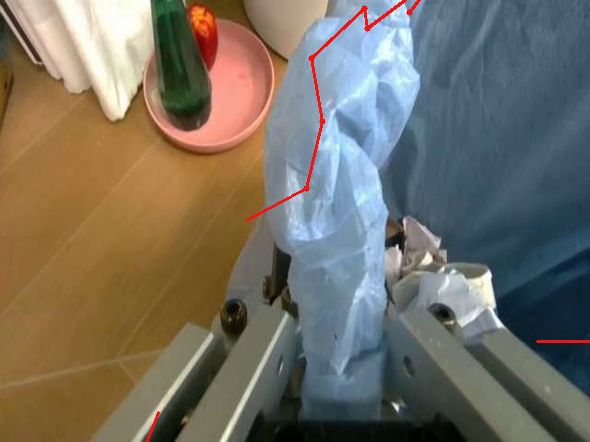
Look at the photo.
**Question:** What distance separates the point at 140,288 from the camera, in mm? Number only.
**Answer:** 406

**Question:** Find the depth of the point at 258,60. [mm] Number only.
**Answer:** 536

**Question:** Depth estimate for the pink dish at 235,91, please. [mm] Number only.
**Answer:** 521

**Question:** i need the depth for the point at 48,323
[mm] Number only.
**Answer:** 380

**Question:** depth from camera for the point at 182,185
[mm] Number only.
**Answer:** 462

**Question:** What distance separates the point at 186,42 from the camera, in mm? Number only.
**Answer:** 411

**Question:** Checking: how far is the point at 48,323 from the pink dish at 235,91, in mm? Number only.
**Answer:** 371

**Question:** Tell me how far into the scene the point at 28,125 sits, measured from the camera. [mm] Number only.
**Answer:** 468

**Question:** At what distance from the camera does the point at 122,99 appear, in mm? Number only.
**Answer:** 470

